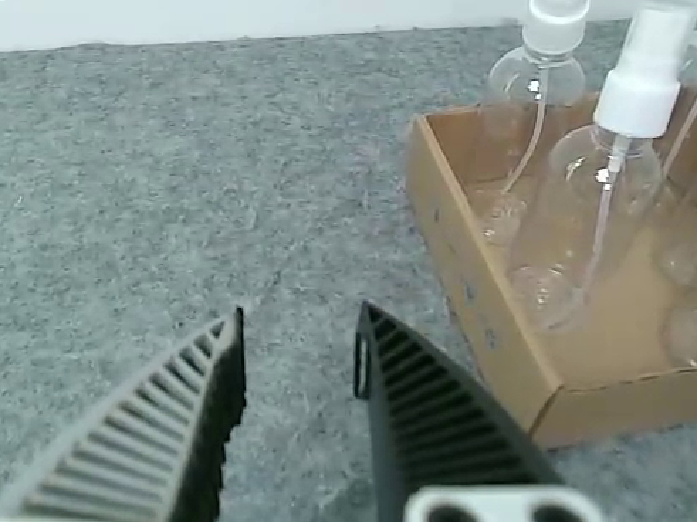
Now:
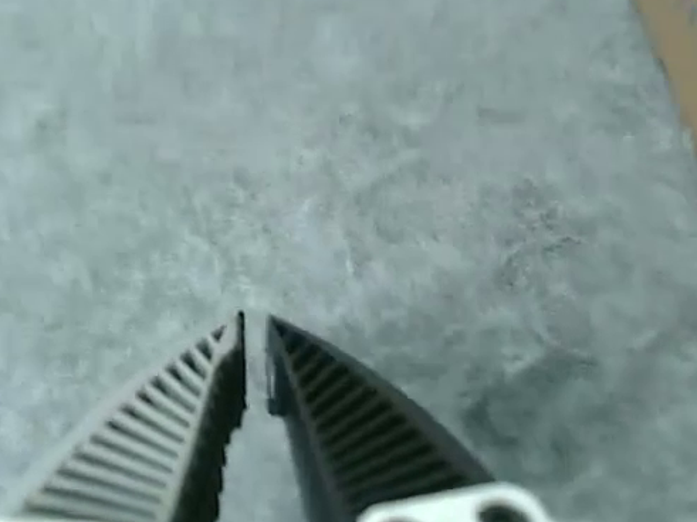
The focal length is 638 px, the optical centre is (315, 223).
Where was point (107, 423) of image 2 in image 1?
on the gripper
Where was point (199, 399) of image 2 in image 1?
on the gripper
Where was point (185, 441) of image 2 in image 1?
on the gripper
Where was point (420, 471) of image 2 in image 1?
on the gripper
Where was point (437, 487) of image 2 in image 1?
on the gripper
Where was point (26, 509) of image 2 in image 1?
on the gripper
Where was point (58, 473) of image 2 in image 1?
on the gripper
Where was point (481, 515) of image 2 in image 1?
on the gripper
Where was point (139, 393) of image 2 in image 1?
on the gripper
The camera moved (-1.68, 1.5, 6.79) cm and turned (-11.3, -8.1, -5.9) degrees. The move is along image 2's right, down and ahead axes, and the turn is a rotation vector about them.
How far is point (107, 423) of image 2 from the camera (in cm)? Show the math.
In image 1: it moves with the camera, so can't triangulate
Depth by eye ≈ 9.4 cm
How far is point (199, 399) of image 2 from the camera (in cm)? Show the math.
In image 1: it moves with the camera, so can't triangulate
Depth by eye ≈ 10.1 cm
